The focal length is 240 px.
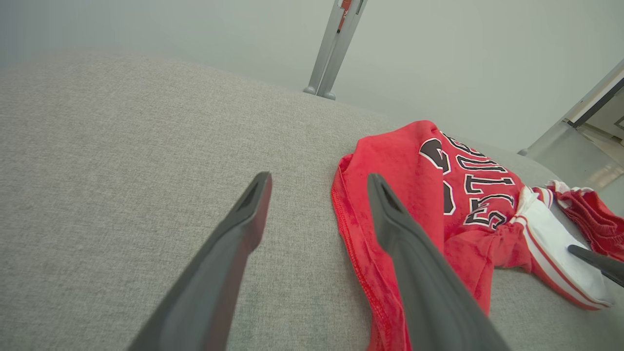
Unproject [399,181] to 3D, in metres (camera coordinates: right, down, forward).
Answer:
(0.095, 0.015, 0.258)

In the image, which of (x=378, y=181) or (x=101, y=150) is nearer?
(x=378, y=181)

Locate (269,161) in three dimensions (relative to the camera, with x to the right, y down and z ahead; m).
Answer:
(-0.046, -0.007, 0.259)

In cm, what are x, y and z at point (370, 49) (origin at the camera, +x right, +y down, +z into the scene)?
(17.1, -34.1, 68.6)

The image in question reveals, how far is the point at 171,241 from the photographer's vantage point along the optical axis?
0.574ft

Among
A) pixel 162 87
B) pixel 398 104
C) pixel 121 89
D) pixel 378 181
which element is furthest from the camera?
pixel 398 104

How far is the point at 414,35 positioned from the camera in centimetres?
66.5

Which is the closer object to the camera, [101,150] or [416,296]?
[416,296]

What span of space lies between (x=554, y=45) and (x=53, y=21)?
1.428 metres

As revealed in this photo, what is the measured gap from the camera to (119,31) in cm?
58.7

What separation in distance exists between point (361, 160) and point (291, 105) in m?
0.155

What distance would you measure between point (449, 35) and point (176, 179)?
798 millimetres

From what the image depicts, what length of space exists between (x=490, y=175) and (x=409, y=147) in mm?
113

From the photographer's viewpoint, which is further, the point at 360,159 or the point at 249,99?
the point at 249,99

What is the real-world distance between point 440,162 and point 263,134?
0.202 m

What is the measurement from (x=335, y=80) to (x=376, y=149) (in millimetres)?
522

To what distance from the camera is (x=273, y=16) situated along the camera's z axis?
60.7cm

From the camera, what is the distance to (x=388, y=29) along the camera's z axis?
25.56 inches

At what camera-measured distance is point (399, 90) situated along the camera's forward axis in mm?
782

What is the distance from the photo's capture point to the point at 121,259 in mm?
158

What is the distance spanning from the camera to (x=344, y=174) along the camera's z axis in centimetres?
25.7

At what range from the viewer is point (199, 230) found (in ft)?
0.610

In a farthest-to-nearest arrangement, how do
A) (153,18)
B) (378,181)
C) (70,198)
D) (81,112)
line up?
(153,18) → (81,112) → (70,198) → (378,181)
